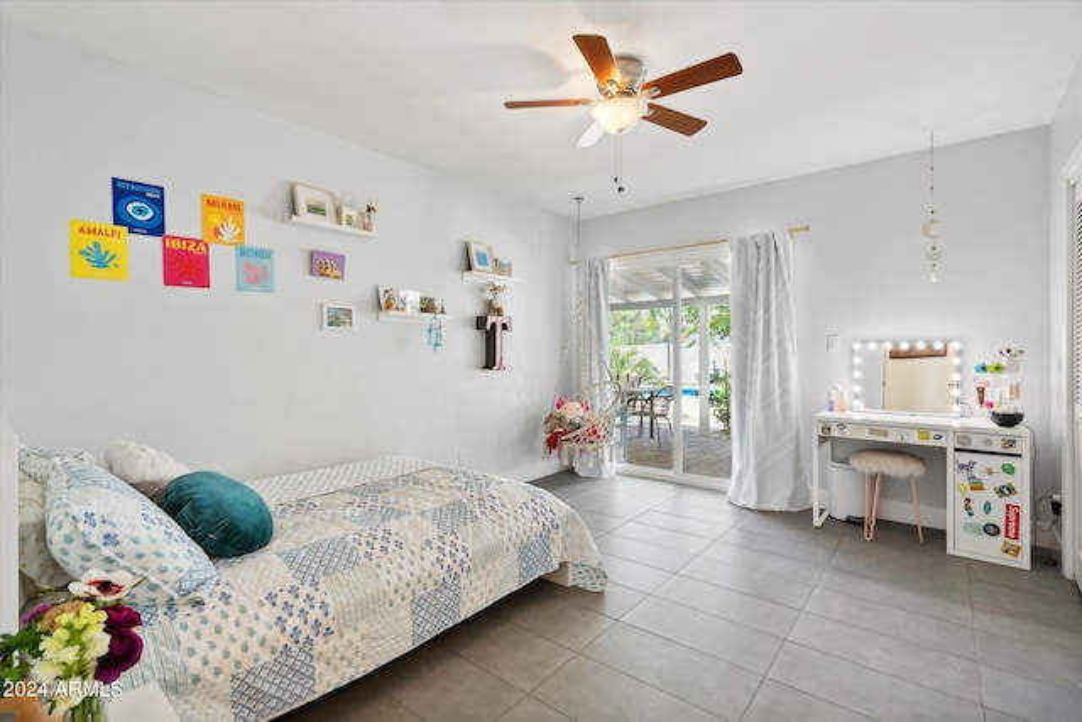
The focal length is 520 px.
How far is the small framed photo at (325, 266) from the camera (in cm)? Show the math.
Endpoints: (310, 265), (345, 265)
Real size ~ 23.1 cm
Size in pixels = 345 - 310 = 35 px
Distance from the camera = focal length * real size / size in pixels = 520 * 23.1 / 35 = 343.2 cm
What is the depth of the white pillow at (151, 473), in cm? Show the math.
Endpoints: (103, 455), (189, 471)
Real size ~ 34.5 cm
Size in pixels = sqrt((189 - 103)**2 + (471 - 455)**2) = 87 px
Distance from the camera = focal length * real size / size in pixels = 520 * 34.5 / 87 = 206.2 cm
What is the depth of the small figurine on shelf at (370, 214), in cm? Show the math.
Endpoints: (372, 199), (368, 231)
Real size ~ 22.3 cm
Size in pixels = sqrt((372 - 368)**2 + (231 - 199)**2) = 32 px
Distance from the camera = focal length * real size / size in pixels = 520 * 22.3 / 32 = 362.4 cm
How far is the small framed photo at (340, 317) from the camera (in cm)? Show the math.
Endpoints: (321, 317), (355, 317)
Real size ~ 22.0 cm
Size in pixels = 355 - 321 = 34 px
Distance from the camera = focal length * real size / size in pixels = 520 * 22.0 / 34 = 336.5 cm
